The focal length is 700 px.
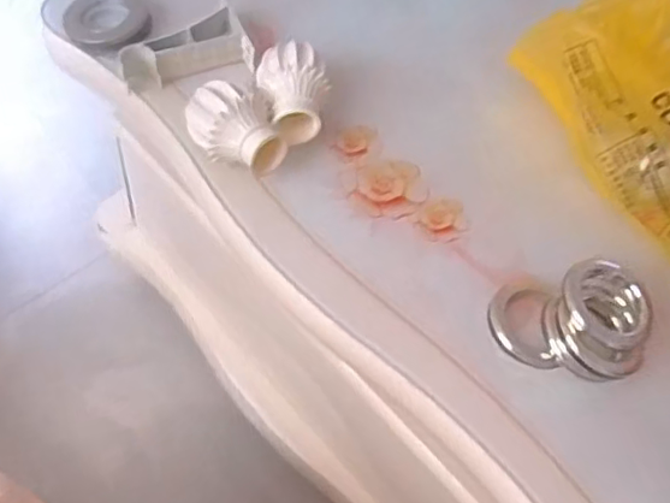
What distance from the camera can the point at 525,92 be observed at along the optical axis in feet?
2.005

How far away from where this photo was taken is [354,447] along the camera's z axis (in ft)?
2.517

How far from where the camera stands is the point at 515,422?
0.468 metres

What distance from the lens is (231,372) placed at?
2.610 feet

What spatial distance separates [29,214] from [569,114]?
0.769 metres

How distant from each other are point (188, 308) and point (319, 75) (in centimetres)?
38.8

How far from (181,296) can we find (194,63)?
0.334 meters

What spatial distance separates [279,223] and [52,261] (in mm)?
571

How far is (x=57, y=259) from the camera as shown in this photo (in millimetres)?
962

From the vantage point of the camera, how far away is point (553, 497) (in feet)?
1.452

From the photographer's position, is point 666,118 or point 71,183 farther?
point 71,183

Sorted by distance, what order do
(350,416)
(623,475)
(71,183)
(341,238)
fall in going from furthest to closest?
(71,183) > (350,416) > (341,238) > (623,475)

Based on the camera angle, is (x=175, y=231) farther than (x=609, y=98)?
Yes

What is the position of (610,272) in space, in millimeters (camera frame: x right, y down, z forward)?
(178, 14, 483)

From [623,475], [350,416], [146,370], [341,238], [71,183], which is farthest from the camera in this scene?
[71,183]

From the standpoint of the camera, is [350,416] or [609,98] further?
[350,416]

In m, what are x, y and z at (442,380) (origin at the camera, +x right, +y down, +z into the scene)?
(0.068, 0.085, 0.468)

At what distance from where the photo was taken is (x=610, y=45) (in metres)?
0.529

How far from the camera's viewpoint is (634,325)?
0.486m

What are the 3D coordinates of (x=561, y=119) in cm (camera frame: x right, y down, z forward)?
(18.1, -10.7, 59.6)

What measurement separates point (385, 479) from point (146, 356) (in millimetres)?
347

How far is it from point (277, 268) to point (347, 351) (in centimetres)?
7.7

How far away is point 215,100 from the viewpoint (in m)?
0.504
